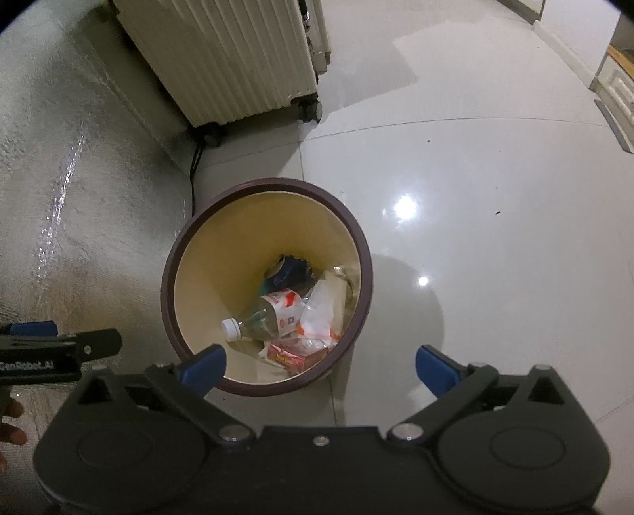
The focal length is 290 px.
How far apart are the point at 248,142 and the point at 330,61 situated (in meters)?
0.41

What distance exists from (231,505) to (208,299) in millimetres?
391

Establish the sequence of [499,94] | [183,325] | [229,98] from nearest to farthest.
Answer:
[183,325], [229,98], [499,94]

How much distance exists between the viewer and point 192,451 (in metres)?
0.05

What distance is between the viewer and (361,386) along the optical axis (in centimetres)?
49.9

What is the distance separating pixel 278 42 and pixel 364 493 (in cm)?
67.9

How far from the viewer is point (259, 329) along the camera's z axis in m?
0.43

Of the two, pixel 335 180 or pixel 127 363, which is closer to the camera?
pixel 127 363

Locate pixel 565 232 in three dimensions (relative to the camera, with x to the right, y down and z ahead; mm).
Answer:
(550, -98, 502)

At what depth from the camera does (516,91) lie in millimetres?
636

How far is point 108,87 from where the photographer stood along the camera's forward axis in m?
0.34

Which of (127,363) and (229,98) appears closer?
(127,363)

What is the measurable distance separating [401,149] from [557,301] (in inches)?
19.18

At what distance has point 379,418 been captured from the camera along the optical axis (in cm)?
47.6

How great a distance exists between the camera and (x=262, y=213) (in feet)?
1.27

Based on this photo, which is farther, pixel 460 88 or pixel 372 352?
pixel 460 88

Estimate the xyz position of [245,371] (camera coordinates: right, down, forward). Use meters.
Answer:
(-0.099, 0.121, 0.350)

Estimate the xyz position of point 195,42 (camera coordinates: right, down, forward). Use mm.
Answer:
(-262, -475, 420)

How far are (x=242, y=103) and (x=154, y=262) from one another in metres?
0.44

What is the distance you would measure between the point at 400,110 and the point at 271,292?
1.858 feet

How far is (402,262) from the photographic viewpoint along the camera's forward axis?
552 mm

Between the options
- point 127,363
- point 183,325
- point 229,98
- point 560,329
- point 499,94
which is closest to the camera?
point 183,325

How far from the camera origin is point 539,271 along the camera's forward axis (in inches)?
19.45
